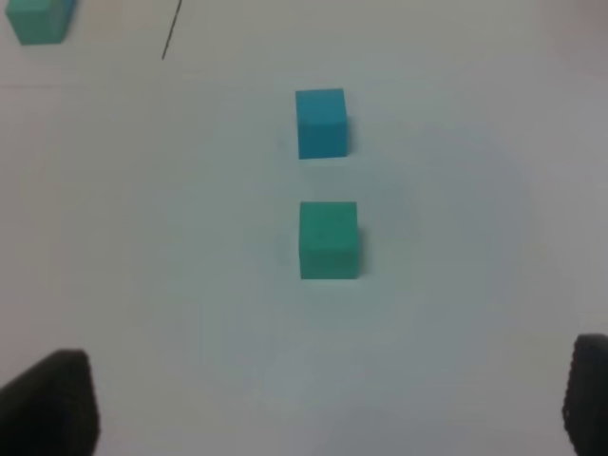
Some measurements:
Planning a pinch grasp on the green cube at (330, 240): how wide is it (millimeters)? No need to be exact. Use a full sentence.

In reality, the green cube at (330, 240) is 40 millimeters wide.

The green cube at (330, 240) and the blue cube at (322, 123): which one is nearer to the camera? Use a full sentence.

When the green cube at (330, 240) and the blue cube at (322, 123) are compared by distance to the camera, the closer is the green cube.

